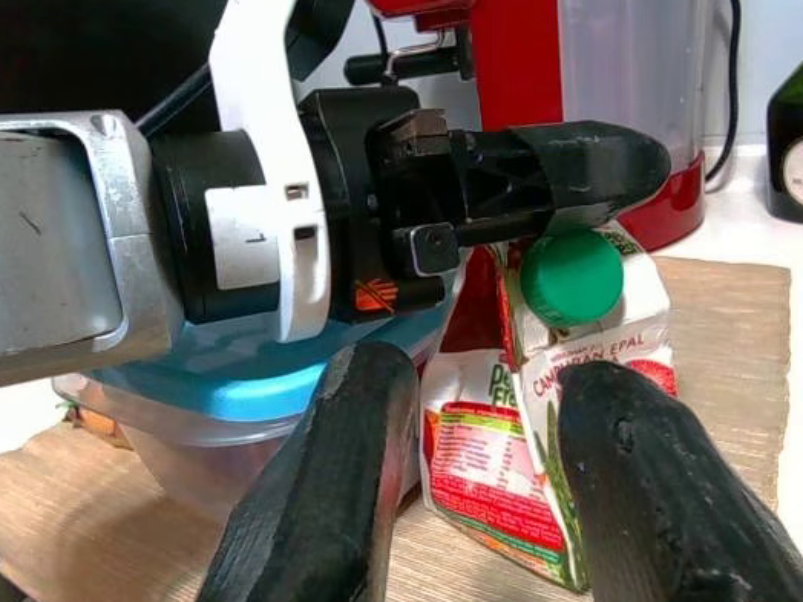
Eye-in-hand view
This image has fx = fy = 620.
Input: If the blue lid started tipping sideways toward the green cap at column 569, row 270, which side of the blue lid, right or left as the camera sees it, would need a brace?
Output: right
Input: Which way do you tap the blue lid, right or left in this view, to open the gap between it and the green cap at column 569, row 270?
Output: left
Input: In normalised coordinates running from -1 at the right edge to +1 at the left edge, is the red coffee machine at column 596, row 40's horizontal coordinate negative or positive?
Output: negative
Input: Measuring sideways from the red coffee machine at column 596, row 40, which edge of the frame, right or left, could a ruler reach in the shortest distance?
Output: right
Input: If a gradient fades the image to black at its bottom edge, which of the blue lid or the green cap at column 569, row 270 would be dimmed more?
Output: the blue lid
